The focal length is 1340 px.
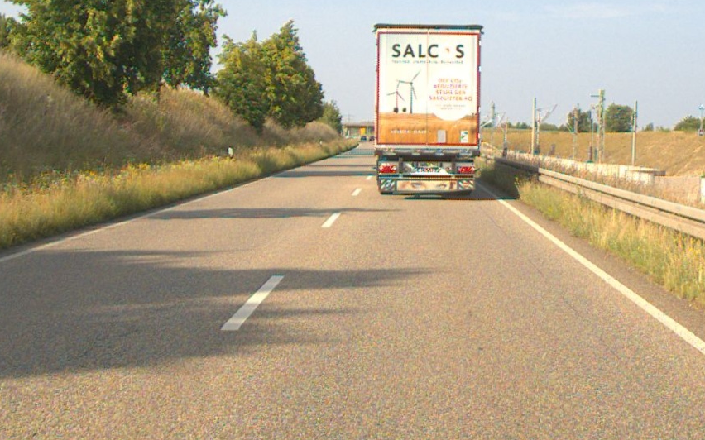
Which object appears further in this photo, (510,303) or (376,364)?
(510,303)

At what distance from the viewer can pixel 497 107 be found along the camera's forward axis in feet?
102

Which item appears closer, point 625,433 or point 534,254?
point 625,433

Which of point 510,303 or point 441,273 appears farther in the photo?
point 441,273

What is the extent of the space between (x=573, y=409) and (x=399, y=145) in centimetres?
2367

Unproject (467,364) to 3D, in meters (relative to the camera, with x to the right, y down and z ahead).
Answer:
(0.79, 0.94, 9.18)

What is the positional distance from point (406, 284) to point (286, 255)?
3623mm

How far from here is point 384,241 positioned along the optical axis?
19821 millimetres

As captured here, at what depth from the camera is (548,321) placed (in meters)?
11.3

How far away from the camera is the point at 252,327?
10.9 metres

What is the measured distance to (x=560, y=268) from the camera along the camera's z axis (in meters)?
15.9

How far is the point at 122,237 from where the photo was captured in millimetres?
20635

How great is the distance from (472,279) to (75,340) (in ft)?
17.7

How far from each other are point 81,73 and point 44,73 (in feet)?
4.36

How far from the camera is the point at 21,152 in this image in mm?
33584

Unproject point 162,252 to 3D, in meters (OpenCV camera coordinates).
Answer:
(-2.51, 0.40, 18.10)

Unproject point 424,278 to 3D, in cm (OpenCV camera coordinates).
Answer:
(80, 61, 1476)

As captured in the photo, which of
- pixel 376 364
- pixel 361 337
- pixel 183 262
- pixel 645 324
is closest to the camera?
pixel 376 364

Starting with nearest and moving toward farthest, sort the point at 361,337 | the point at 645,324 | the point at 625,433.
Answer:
the point at 625,433, the point at 361,337, the point at 645,324

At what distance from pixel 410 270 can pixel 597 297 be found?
123 inches

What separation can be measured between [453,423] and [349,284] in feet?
22.6

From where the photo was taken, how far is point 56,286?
1425cm

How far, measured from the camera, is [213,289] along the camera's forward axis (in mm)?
13605
